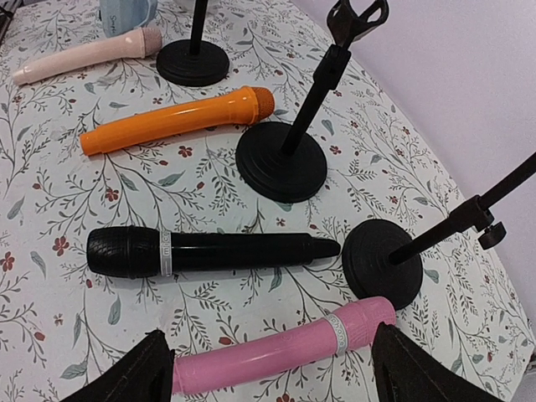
To slide the bright pink microphone at [348, 328] until it touches the orange microphone at [248, 105], which way, right or left, must the bright pink microphone at [348, 328] be pushed as seen in the image? -> Left.
From the camera, which is not to the right of the other, the orange microphone at [248, 105] or the bright pink microphone at [348, 328]? -> The orange microphone.
